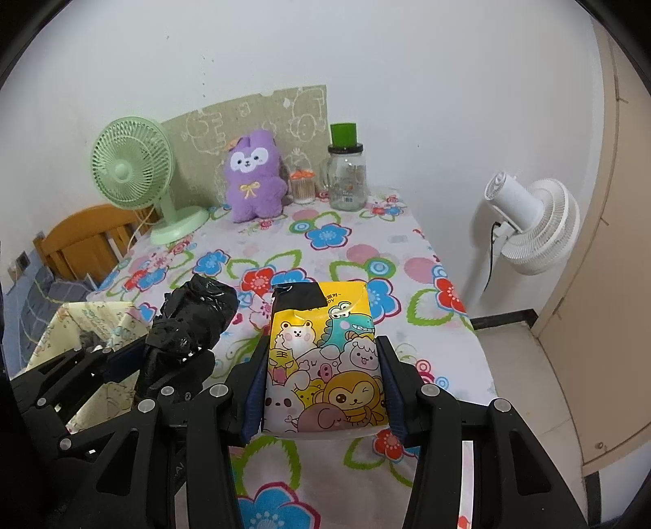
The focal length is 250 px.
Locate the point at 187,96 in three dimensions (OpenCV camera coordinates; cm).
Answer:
(-34.7, -46.6, 44.4)

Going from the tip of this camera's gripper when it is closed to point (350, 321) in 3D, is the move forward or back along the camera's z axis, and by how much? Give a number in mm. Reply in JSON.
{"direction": "back", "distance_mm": 22}

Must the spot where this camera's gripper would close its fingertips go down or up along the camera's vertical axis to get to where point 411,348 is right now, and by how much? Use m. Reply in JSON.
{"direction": "down", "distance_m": 0.040}

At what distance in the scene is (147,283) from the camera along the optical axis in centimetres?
39.9

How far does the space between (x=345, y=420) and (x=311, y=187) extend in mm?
547

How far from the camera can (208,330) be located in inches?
5.35

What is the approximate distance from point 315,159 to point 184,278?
422 mm

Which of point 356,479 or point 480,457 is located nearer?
point 480,457

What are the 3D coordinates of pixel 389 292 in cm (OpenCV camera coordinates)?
(8.9, 1.8, 32.7)

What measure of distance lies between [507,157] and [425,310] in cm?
62.5

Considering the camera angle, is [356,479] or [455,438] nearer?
[455,438]

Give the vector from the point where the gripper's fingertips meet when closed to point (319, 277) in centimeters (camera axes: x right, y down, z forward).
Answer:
(-0.7, -3.8, 23.4)

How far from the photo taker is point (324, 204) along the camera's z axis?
562 mm

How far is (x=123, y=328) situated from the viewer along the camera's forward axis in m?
0.189

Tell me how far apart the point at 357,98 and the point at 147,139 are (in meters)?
0.469

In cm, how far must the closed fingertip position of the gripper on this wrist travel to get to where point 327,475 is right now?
13.5

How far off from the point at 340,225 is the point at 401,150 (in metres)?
0.293

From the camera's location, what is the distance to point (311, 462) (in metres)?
0.176

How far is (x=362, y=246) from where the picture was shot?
0.415 metres

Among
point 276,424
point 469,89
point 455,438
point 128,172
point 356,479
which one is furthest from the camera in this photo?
point 469,89

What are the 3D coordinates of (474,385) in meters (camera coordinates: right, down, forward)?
(0.157, 0.111, 0.209)

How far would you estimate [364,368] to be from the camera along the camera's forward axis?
0.308ft

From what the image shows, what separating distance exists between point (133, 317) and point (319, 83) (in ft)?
1.929

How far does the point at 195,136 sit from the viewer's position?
0.521m

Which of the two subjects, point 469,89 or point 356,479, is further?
point 469,89

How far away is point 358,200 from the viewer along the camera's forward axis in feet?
1.671

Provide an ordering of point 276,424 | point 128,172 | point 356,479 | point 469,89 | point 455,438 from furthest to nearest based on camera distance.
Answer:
point 469,89 > point 128,172 > point 356,479 > point 276,424 > point 455,438
